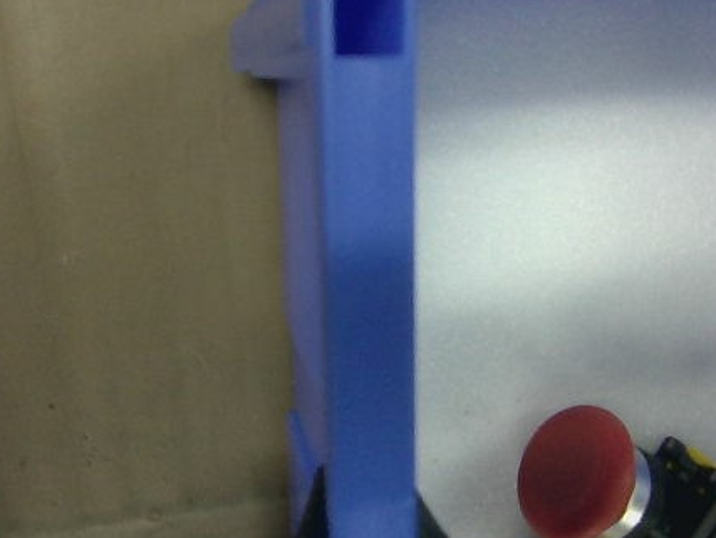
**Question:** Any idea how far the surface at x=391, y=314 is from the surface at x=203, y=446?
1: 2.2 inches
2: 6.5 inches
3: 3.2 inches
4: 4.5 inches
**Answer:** 2

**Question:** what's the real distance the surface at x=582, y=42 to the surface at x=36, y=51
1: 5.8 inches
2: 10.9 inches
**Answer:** 1

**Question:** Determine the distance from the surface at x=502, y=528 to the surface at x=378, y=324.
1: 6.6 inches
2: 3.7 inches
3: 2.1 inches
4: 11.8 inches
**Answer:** 1

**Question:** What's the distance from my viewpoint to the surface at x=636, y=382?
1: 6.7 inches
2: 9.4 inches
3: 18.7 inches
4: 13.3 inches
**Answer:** 2

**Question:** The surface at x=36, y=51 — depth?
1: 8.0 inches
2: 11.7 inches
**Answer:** 1

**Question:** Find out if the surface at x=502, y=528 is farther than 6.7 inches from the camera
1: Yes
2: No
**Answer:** 1

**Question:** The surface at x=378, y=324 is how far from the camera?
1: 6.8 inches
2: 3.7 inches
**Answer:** 2

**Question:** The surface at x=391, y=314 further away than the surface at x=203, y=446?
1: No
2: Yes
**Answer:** 1

